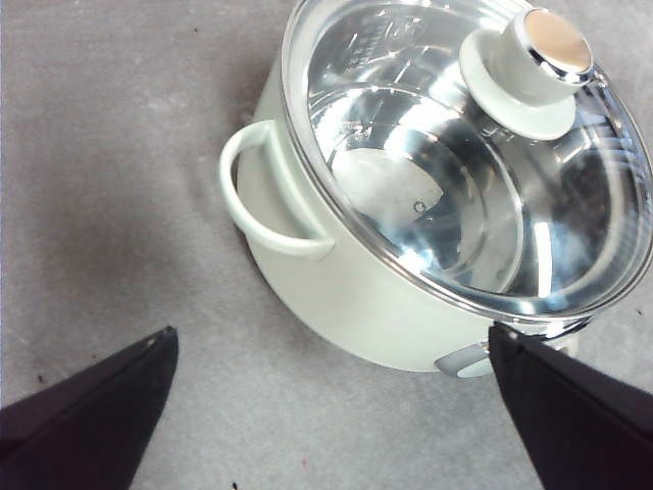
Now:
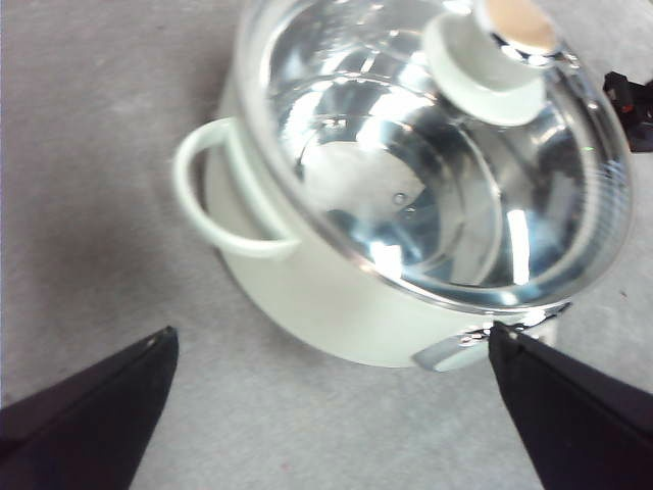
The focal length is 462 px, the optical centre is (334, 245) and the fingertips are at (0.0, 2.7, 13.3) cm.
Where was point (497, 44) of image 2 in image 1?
[534, 60]
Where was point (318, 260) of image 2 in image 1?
[352, 260]
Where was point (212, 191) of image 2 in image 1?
[244, 191]
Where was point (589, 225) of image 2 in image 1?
[613, 242]
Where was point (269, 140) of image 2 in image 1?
[310, 140]
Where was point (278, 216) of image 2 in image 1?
[314, 216]
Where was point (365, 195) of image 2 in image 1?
[390, 201]
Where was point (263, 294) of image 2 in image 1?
[291, 292]
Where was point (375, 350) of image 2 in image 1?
[400, 353]
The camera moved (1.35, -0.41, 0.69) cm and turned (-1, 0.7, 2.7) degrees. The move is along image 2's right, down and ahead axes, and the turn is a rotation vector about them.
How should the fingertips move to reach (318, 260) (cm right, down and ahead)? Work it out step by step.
Same point in image 1: (352, 260)
Lens distortion: small
Without the rotation = (352, 260) rotated by (1, -0.7, -2.7) degrees = (347, 251)
Shift in x = 347 - 318 = 29 px
Pixels from centre = 347 - 334 = 13 px
Depth = (focal length · move right - pixels from centre · move ahead) / shift = (462 · 1.35 - 13 · 0.69) / 29 = (623.7 - 8.97) / 29 = 614.73 / 29 = 21.2 cm
Right of the camera = (x - centre x) · depth / focal length = (318 - 334) · 21.2 / 462 = -0.7 cm
Down from the camera = (y - centre y) · depth / focal length = (260 - 245) · 21.2 / 462 = 0.7 cm
From the fingertips = (right, down, depth) - fingertips = (-0.7, 0.7, 21.2) - (0.0, 2.7, 13.3) = (-0.7, -2.0, 7.9) cm
Between the fingers? no
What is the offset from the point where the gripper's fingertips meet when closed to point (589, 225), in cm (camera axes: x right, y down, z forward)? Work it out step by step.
Same point in image 1: (613, 242)
Lens distortion: small
Without the rotation = (613, 242) rotated by (1, -0.7, -2.7) degrees = (605, 221)
Shift in x = 605 - 589 = 16 px
Pixels from centre = 605 - 334 = 271 px
Depth = (focal length · move right - pixels from centre · move ahead) / shift = (462 · 1.35 - 271 · 0.69) / 16 = (623.7 - 186.99) / 16 = 436.71 / 16 = 27.3 cm
Right of the camera ≈ 14.9 cm
Down from the camera ≈ -1.2 cm
From the fingertips = (right, down, depth) - fingertips = (14.9, -1.2, 27.3) - (0.0, 2.7, 13.3) = (14.9, -3.9, 14.0) cm
Between the fingers? no
